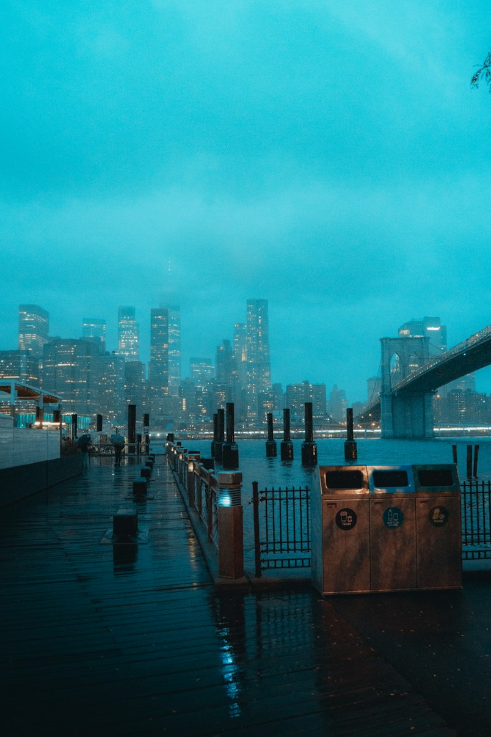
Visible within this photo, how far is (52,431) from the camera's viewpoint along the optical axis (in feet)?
64.6

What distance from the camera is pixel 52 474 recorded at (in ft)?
65.5

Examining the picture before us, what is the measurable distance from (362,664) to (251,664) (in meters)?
0.85

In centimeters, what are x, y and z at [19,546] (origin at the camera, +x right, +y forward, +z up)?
(-379, 937, -298)

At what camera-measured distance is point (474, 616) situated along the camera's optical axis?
18.0 feet

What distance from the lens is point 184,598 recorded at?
20.5ft

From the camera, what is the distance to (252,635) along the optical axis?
5.01 meters

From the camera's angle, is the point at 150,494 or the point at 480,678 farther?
the point at 150,494

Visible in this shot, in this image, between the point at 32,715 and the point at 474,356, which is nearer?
the point at 32,715

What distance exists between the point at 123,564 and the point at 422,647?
4.69 meters

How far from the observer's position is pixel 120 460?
34.9 meters

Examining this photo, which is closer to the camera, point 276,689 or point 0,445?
point 276,689

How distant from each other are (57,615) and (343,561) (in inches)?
120

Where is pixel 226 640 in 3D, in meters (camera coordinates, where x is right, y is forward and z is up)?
(-0.16, 4.88, -2.39)

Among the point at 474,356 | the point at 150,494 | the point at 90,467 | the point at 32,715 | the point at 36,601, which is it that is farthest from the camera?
the point at 474,356

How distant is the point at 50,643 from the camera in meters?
4.82

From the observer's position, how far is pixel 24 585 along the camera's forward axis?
22.3ft

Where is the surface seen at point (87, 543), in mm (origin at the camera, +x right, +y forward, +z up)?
(-2728, 9644, -3024)

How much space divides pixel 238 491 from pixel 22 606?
264 cm

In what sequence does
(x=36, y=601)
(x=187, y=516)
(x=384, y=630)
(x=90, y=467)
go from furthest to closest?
(x=90, y=467) > (x=187, y=516) > (x=36, y=601) > (x=384, y=630)

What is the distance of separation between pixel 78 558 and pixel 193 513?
4297mm

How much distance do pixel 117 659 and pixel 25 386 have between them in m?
27.5

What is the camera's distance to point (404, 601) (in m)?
5.94
